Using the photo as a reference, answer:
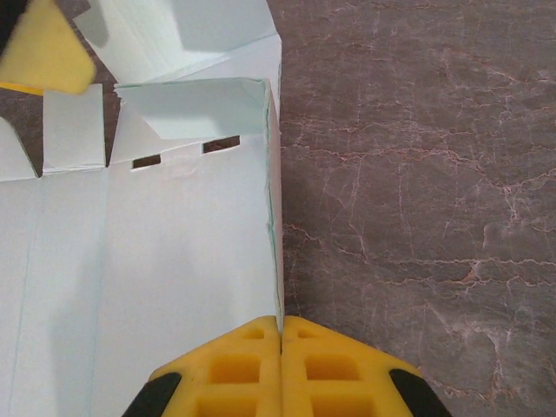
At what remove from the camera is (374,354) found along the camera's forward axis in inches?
2.73

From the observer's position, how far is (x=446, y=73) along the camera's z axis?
207 mm

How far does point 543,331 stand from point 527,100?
0.126 metres

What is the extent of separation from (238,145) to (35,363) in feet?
0.446

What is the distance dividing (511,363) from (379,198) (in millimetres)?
93

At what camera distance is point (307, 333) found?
81 mm

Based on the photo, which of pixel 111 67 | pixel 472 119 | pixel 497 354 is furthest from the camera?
pixel 472 119

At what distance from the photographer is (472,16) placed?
22.1 centimetres

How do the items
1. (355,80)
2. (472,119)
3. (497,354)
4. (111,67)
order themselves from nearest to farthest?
(497,354) → (111,67) → (472,119) → (355,80)

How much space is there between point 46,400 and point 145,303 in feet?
0.195

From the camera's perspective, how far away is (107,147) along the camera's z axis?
178mm

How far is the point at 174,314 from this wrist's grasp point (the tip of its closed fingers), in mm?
71

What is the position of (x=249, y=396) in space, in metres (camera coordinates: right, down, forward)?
(-0.005, 0.033, 0.058)

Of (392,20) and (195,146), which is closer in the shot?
(195,146)

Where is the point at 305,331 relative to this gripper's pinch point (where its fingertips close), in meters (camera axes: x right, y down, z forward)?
(0.005, -0.005, -0.012)

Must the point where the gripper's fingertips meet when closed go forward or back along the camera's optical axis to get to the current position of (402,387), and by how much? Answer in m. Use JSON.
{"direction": "back", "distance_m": 0.035}

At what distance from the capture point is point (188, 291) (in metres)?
0.147

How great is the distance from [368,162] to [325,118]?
40mm

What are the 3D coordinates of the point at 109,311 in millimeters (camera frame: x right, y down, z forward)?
(-78, 48, 152)

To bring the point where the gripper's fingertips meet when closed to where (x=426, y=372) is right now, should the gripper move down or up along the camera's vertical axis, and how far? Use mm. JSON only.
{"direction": "down", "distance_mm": 38}

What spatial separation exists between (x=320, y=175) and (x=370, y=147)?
0.034 m

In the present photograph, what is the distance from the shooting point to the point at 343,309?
16.3 centimetres

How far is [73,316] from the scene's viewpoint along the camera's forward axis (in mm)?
155

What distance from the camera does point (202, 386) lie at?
0.060 m

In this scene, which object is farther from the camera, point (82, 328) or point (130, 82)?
point (130, 82)

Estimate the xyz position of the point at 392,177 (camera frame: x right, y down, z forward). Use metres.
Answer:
(0.060, -0.015, 0.185)
